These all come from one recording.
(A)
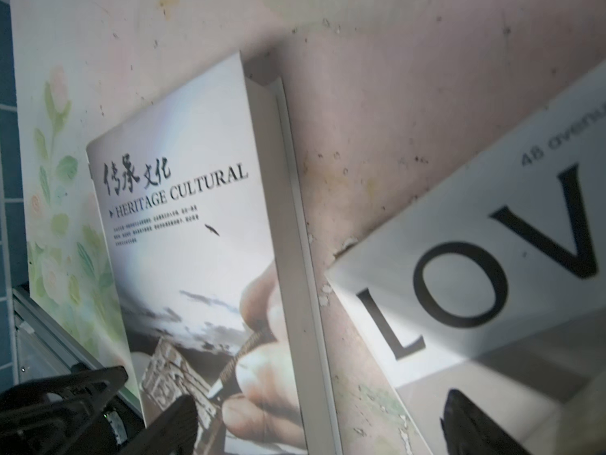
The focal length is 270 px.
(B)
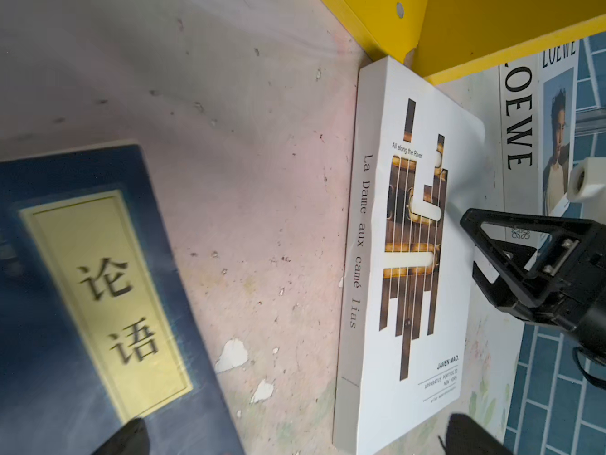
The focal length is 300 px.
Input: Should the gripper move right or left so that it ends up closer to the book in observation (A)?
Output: left
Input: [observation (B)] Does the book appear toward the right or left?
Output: right
